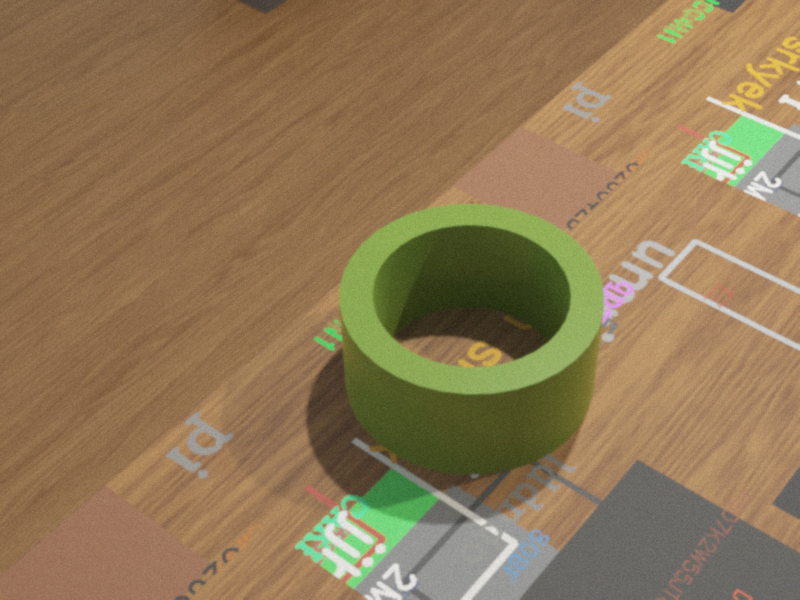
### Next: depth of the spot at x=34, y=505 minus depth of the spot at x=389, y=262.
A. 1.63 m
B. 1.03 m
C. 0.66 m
B

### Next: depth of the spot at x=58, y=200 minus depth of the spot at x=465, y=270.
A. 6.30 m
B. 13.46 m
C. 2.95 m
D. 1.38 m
D

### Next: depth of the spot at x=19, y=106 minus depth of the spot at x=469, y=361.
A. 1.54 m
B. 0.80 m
A

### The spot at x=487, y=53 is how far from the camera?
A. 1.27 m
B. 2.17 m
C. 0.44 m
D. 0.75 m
B

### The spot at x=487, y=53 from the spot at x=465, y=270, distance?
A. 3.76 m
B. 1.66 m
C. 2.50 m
B

